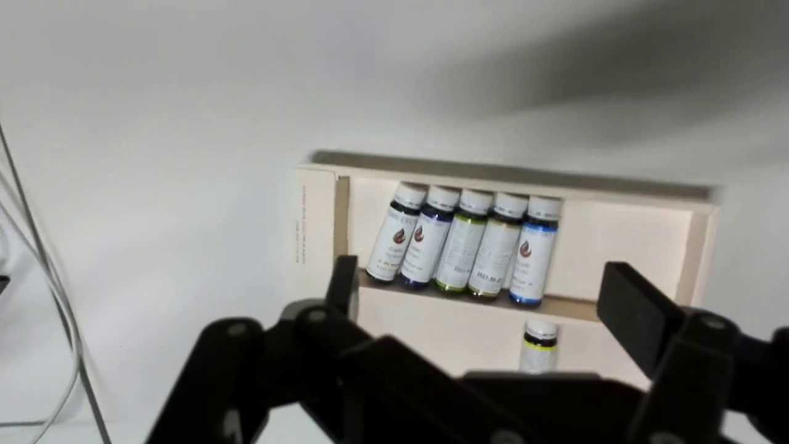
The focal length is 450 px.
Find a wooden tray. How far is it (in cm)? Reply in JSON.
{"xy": [628, 240], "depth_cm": 31.7}
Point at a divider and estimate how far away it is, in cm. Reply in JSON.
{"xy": [576, 308], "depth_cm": 33.0}
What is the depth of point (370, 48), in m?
0.331
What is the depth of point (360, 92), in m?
0.340
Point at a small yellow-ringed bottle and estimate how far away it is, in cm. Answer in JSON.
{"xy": [539, 349], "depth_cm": 34.5}
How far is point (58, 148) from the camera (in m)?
0.418
